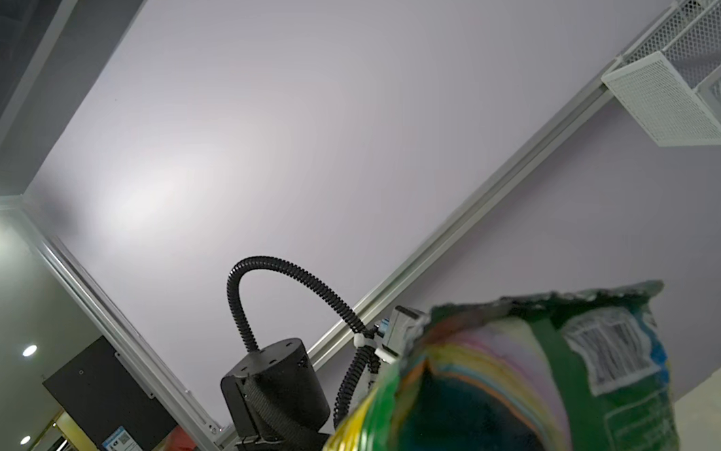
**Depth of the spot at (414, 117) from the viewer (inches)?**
about 25.1 in

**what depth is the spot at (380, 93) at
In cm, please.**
about 64.2 cm

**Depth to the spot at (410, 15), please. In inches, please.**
about 24.7 in

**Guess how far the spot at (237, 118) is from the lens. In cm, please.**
about 68.6 cm

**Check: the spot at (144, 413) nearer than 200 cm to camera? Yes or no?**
yes

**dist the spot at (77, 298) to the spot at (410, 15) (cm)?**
about 66.8 cm

